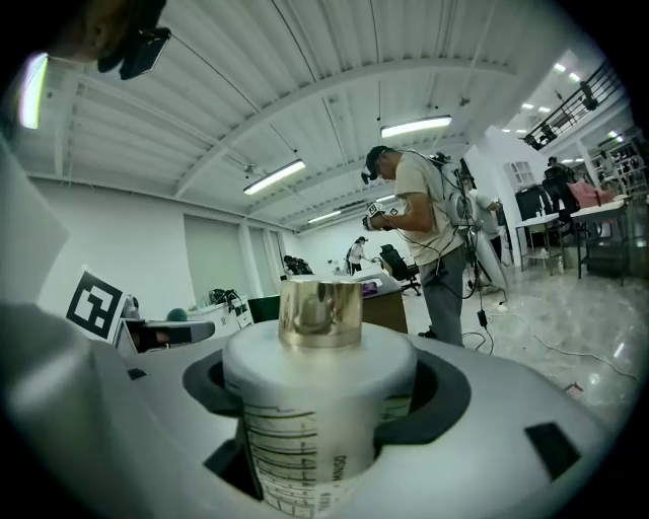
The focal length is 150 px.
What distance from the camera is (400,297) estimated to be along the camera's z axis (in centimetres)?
84.8

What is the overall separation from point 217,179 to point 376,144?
2.94 m

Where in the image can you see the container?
[310,427]

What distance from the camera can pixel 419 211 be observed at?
27.14 inches

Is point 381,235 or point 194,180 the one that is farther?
point 381,235

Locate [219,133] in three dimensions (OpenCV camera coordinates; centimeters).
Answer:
(-128.2, -152.8, 137.2)

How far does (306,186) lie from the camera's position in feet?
10.34

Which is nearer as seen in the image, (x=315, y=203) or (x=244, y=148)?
(x=244, y=148)

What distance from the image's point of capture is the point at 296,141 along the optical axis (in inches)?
77.53

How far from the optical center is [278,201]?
11.080 ft

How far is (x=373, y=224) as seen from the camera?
85.7 centimetres

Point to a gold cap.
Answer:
[318,310]

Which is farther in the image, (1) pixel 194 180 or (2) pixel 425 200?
(1) pixel 194 180

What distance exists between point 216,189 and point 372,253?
4659 mm

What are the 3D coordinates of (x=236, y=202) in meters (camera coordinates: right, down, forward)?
(-1.978, -1.238, 3.145)

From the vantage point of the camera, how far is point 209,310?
1.85 meters

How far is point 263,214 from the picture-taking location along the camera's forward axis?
165.90 inches

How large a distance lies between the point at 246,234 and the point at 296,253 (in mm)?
2066

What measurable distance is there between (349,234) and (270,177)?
10.756 feet
